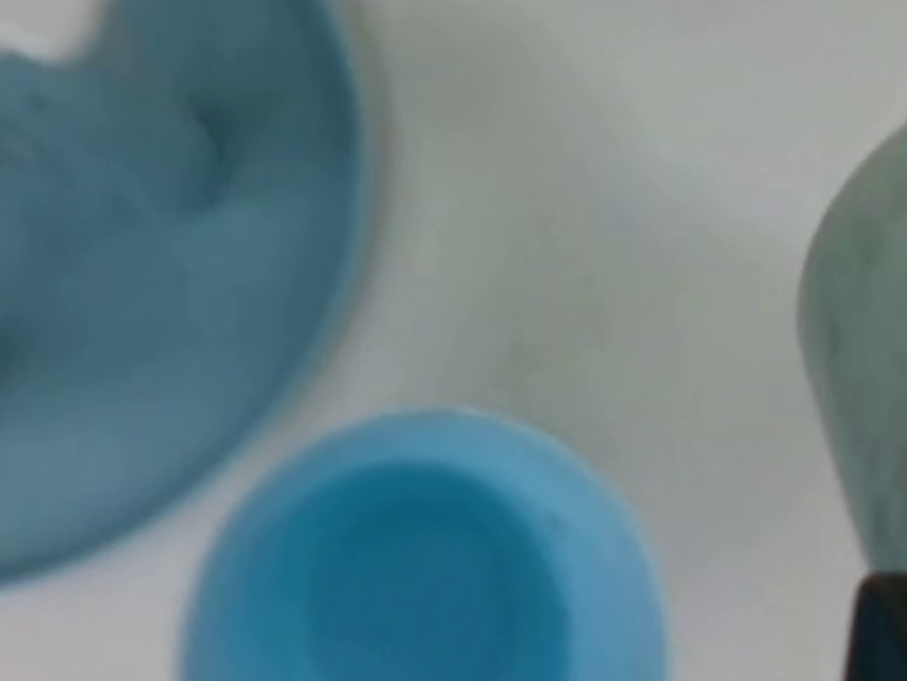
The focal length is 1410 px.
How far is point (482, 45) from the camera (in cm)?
34.1
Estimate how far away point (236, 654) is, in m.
0.240
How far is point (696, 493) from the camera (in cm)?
32.2
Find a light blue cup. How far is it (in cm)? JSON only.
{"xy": [424, 649], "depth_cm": 30.6}
